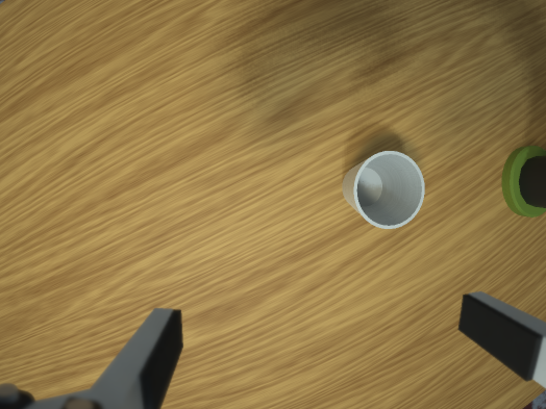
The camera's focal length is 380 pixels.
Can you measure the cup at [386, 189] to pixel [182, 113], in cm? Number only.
23.2

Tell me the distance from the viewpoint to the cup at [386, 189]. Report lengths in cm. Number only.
39.2

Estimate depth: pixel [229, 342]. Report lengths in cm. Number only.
40.8

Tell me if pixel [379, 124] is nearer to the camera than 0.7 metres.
Yes

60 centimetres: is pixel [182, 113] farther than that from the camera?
No

